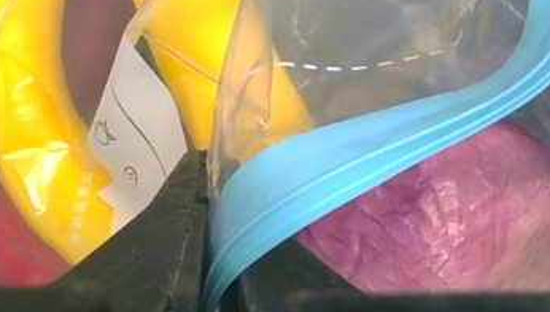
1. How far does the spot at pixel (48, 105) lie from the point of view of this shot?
About 199 mm
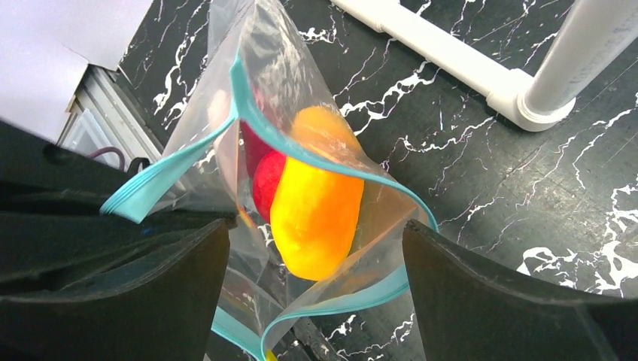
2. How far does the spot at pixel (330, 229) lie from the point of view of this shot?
About 220 mm
